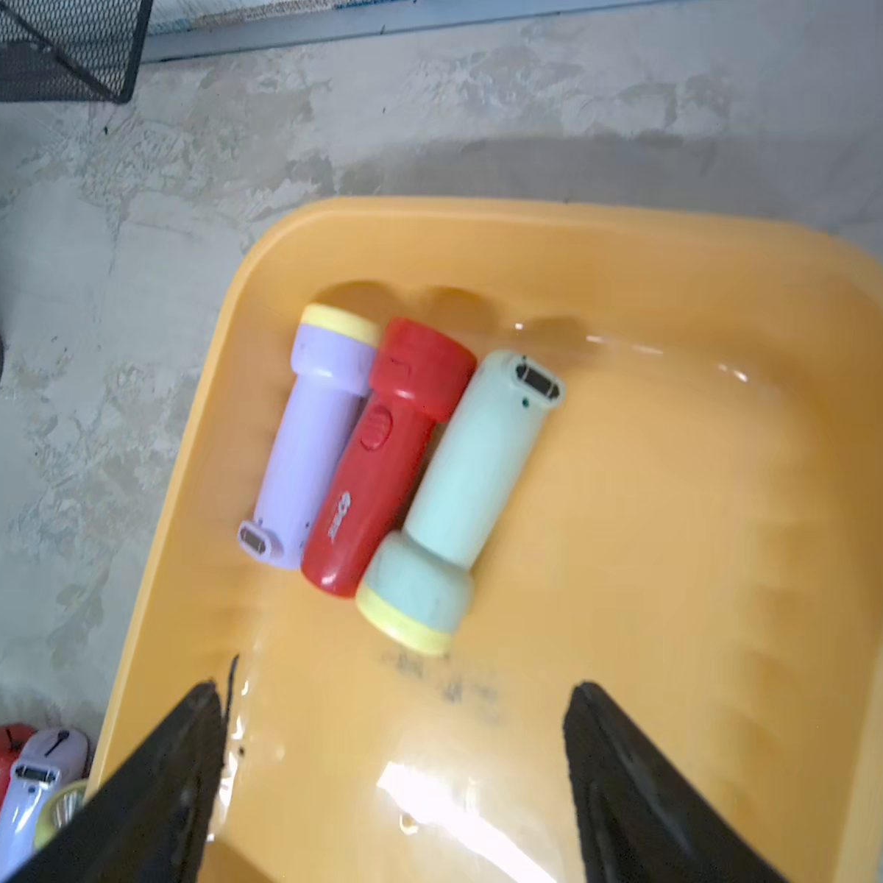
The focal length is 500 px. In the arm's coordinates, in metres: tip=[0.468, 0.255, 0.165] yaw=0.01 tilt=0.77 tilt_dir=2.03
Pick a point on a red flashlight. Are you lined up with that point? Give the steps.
Red flashlight: at (421, 372)
Spot straight below the gripper: (521, 625)
Error right in the image ~ -0.031 m
Error up in the image ~ 0.101 m
Image right, in the arm's axes = (cos(yaw), sin(yaw)) = (cos(0.01), sin(0.01)) = (1.000, 0.010)
Image up, in the arm's axes = (-sin(yaw), cos(yaw)) = (-0.010, 1.000)
Move = error right * image right + error up * image up = -0.031 * (1.000, 0.010) + 0.101 * (-0.010, 1.000) = (-0.032, 0.101) m
Target = tip + move = (0.468, 0.255) + (-0.032, 0.101) = (0.436, 0.356) m
Distance to move = sqrt((-0.032)**2 + 0.101**2) = 0.106 m
Lined up (within 0.02 m)? 0.106 >= 0.02, so no
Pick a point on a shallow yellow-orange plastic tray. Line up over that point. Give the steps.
Shallow yellow-orange plastic tray: at (706, 565)
Spot straight below the gripper: (521, 625)
Error right in the image ~ 0.075 m
Error up in the image ~ 0.026 m
Image right, in the arm's axes = (cos(yaw), sin(yaw)) = (cos(0.01), sin(0.01)) = (1.000, 0.010)
Image up, in the arm's axes = (-sin(yaw), cos(yaw)) = (-0.010, 1.000)
Move = error right * image right + error up * image up = 0.075 * (1.000, 0.010) + 0.026 * (-0.010, 1.000) = (0.075, 0.027) m
Target = tip + move = (0.468, 0.255) + (0.075, 0.027) = (0.543, 0.282) m
Distance to move = sqrt(0.075**2 + 0.027**2) = 0.080 m
Already lined up (within 0.02 m)? 0.080 >= 0.02, so no
